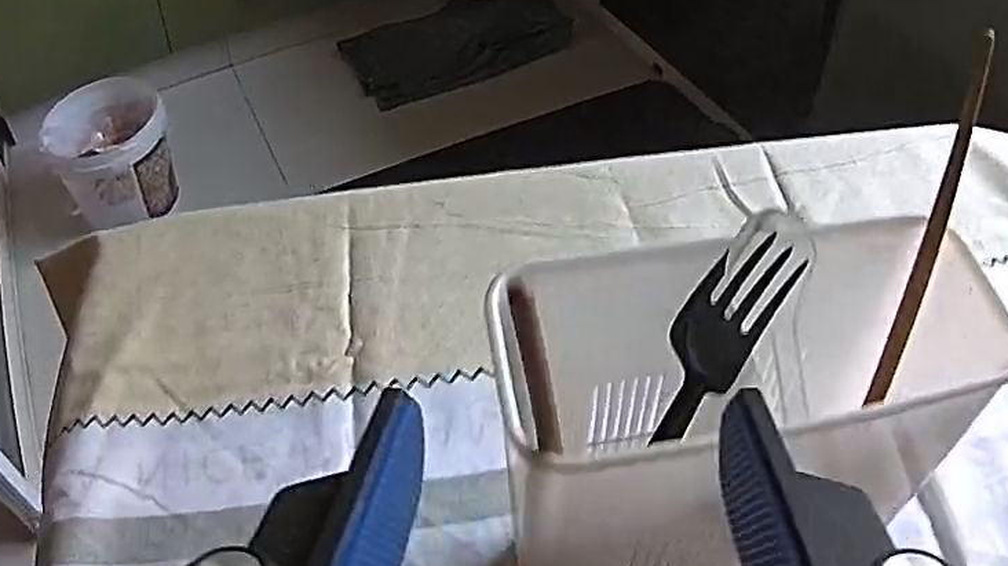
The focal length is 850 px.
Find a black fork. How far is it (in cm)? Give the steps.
Location: (725, 320)
Endpoints: (677, 312), (748, 358)
Span in pixels = √((748 - 677)² + (358 - 312)²) = 85 px
Real span ≈ 2.4 cm
Distance = focal length · real span / span in pixels = 850 · 2.4 / 85 = 24.0 cm
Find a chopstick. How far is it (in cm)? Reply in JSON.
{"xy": [916, 300], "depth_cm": 24.6}
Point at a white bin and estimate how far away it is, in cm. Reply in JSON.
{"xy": [105, 132], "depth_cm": 139.7}
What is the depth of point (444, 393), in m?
0.381
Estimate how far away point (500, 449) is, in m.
0.360
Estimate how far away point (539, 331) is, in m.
0.237
